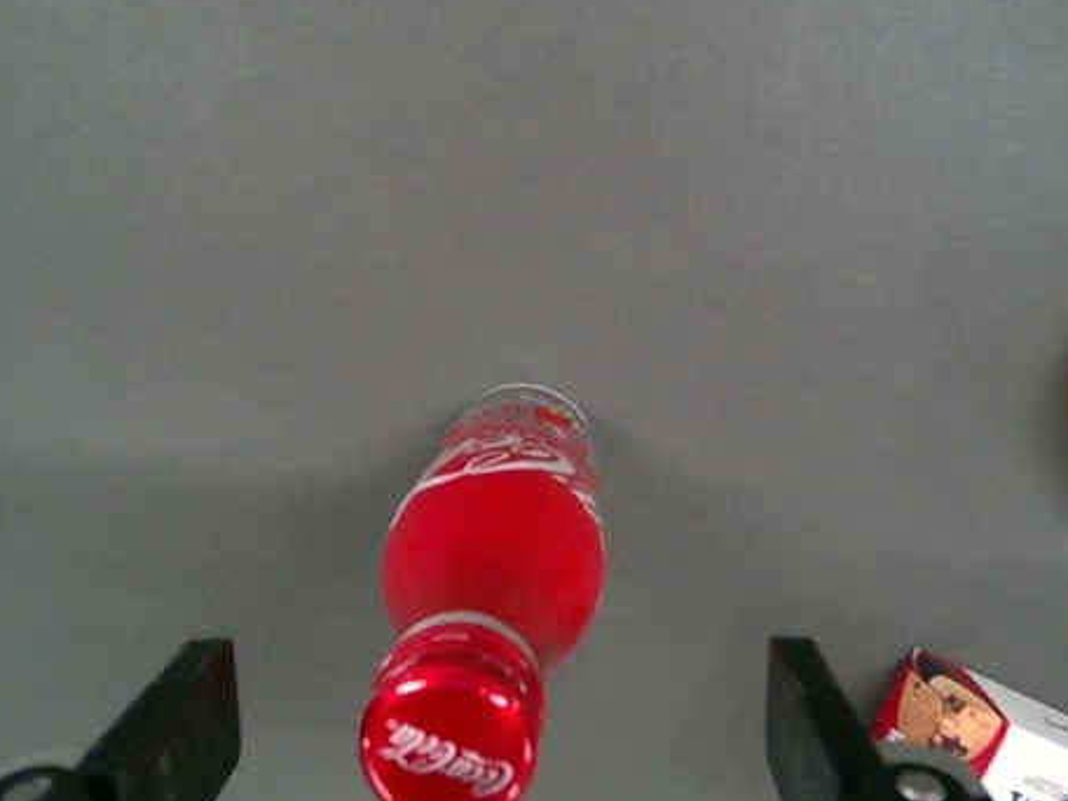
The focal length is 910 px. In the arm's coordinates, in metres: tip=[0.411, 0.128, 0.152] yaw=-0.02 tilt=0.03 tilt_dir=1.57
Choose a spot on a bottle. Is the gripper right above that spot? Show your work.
Bottle: pixel (495, 556)
Going straight down, the gripper lands at: (492, 655)
Offset right in the image: about -0.001 m
Offset up in the image: about 0.007 m
Image right, in the arm's axes = (cos(yaw), sin(yaw)) = (cos(-0.02), sin(-0.02)) = (1.000, -0.020)
Image up, in the arm's axes = (-sin(yaw), cos(yaw)) = (0.020, 1.000)
Move = offset right * image right + offset up * image up = -0.001 * (1.000, -0.020) + 0.007 * (0.020, 1.000) = (-0.001, 0.007) m
Target = tip + move = (0.411, 0.128) + (-0.001, 0.007) = (0.410, 0.135) m
Distance to move = sqrt((-0.001)^2 + 0.007^2) = 0.007 m
Lined up (within 0.02 m)? 0.007 < 0.02, so yes
